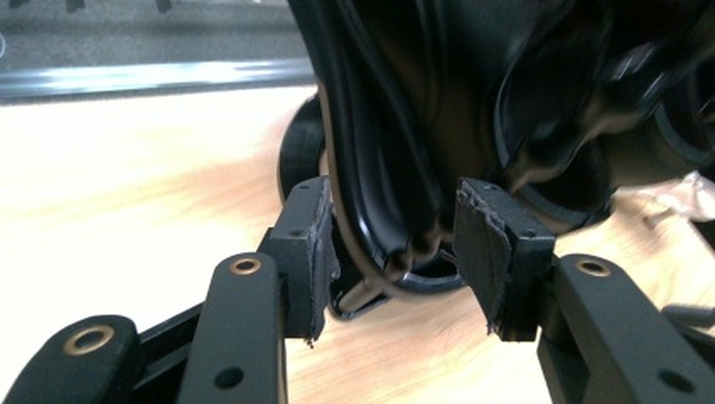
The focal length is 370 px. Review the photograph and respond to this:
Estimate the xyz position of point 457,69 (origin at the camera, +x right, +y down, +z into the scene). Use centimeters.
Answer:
(4.3, -5.8, 15.8)

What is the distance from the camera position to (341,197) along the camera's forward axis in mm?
208

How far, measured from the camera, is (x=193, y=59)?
3.964 ft

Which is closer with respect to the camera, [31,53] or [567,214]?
[567,214]

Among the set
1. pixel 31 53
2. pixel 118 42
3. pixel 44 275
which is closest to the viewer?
pixel 44 275

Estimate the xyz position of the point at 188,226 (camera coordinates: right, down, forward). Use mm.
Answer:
(-139, 20, 298)

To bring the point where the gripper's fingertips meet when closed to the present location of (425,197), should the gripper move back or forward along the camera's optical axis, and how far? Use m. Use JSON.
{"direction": "forward", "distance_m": 0.083}

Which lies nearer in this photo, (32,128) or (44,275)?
(44,275)

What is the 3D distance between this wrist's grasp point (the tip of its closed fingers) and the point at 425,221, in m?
0.090

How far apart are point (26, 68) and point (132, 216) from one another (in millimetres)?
1099

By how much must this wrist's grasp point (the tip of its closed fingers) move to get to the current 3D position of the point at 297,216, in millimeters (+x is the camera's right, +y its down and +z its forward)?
(-24, 1, -24)

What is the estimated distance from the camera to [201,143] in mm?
337

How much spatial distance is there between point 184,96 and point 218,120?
0.040 m

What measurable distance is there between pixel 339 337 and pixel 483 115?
214 millimetres

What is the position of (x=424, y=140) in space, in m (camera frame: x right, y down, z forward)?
(0.034, -0.032, 0.189)

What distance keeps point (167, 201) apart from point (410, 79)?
229 mm

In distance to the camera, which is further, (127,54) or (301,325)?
(127,54)

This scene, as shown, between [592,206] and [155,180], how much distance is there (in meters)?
0.312

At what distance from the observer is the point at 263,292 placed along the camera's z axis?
0.214 feet

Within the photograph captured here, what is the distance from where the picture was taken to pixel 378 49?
179mm

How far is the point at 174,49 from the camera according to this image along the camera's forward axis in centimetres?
120.4

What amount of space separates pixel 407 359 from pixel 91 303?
0.240 meters

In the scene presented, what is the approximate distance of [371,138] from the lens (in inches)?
7.87

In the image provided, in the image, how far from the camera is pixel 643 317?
0.058m

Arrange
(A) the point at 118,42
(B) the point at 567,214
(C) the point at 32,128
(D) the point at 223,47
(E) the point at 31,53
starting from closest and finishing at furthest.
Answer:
(B) the point at 567,214 → (C) the point at 32,128 → (E) the point at 31,53 → (A) the point at 118,42 → (D) the point at 223,47

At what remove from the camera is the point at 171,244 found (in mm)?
287

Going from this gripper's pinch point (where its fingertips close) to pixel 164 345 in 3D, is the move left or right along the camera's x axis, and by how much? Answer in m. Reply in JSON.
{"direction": "left", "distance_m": 0.045}
